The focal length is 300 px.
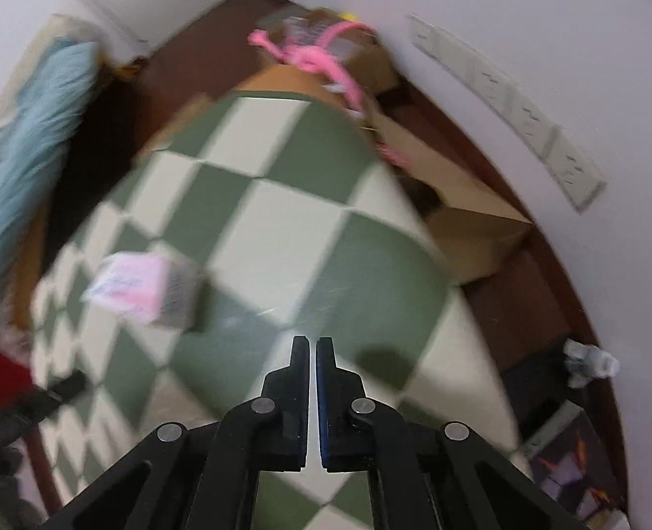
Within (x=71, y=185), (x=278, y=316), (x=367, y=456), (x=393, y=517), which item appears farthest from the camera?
(x=71, y=185)

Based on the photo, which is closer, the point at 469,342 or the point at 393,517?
the point at 393,517

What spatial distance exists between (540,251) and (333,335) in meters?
0.523

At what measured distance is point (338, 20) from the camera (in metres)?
0.647

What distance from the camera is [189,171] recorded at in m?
0.243

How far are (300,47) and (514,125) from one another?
64.0 centimetres

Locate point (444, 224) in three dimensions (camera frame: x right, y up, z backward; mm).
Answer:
(142, 48, -338)

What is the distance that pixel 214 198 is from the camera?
0.221 meters

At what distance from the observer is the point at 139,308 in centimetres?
17.1

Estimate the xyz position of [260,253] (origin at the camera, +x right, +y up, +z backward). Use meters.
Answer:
(-0.043, 0.008, -0.192)

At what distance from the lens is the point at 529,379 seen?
453mm

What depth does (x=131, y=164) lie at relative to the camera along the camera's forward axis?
108.8 centimetres

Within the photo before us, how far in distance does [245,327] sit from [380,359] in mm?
85

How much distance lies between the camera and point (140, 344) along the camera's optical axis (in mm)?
209

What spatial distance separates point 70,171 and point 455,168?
217.1cm

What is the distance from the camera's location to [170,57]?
138.8 cm

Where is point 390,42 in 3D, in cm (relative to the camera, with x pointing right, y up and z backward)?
(16.1, 53.4, -56.5)

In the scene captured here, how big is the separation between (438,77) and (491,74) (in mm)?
184

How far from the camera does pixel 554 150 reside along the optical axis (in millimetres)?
306

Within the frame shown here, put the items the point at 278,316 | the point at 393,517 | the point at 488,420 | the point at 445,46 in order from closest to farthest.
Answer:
the point at 393,517 < the point at 488,420 < the point at 278,316 < the point at 445,46

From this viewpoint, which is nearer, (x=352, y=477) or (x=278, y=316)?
(x=352, y=477)

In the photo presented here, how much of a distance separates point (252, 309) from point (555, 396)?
0.596 m

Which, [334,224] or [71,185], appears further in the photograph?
[71,185]
